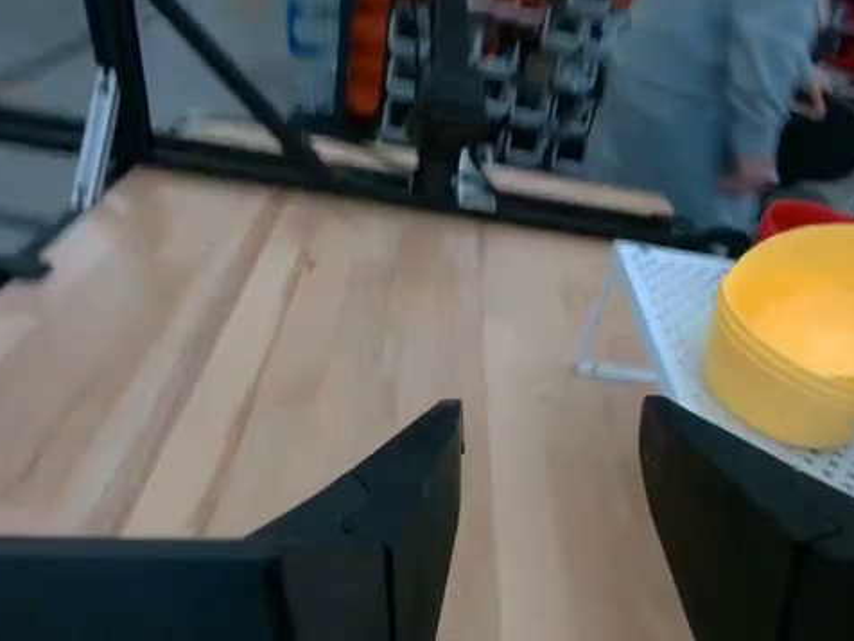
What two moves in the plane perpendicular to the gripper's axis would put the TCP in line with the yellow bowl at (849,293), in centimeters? 20.5 right, 5.1 down
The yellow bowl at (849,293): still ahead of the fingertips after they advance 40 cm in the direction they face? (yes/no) No
